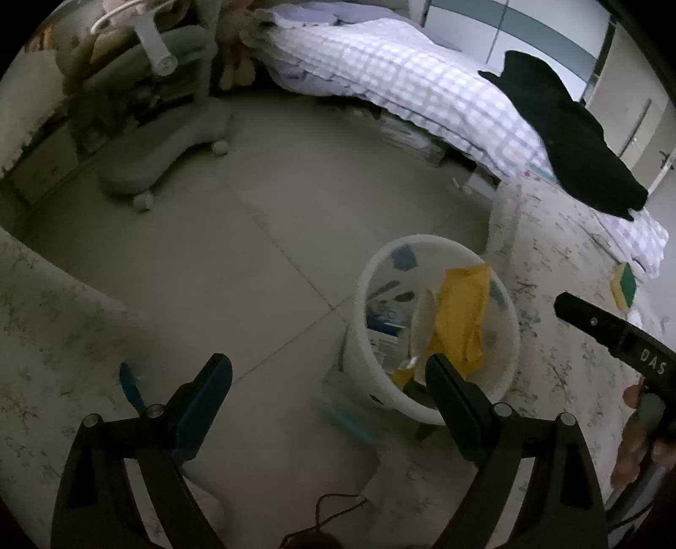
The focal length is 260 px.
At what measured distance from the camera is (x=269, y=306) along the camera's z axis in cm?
50.3

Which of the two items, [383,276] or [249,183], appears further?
[249,183]

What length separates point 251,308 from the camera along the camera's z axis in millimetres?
497

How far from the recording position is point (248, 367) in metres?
0.44

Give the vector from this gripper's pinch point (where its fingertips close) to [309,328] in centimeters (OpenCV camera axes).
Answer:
(-4.0, 4.9, 35.9)

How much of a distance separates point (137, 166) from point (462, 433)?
2.798 ft

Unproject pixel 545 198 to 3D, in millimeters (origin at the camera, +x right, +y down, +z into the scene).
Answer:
(363, -146, 310)

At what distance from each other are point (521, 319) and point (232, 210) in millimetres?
637

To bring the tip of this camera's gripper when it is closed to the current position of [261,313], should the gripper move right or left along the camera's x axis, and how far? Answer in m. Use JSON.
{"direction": "left", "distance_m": 0.135}

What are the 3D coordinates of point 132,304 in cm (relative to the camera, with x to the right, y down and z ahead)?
(-44.8, 4.5, 46.1)

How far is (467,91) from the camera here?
0.41 m

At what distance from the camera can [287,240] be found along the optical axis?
0.58m

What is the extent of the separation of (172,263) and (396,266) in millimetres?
509

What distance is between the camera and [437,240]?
0.24 metres

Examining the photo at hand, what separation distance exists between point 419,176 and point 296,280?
55.1 cm

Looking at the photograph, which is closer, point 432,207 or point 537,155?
point 537,155

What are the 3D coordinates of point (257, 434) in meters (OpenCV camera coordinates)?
(-0.127, 0.260, 0.384)

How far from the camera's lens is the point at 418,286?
0.30m

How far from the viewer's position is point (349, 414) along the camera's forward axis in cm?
31.0

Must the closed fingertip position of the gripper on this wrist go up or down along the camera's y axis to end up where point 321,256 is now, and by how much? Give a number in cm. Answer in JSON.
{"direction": "up", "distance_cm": 9.6}

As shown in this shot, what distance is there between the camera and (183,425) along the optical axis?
61 mm

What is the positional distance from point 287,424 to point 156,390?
266 mm

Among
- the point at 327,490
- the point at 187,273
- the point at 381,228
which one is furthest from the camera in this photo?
the point at 381,228

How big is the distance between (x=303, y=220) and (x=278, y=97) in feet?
2.72

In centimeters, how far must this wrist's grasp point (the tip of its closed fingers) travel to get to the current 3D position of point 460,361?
15.2

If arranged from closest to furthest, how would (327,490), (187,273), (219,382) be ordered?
(219,382) < (327,490) < (187,273)

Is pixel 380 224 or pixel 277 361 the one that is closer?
pixel 277 361
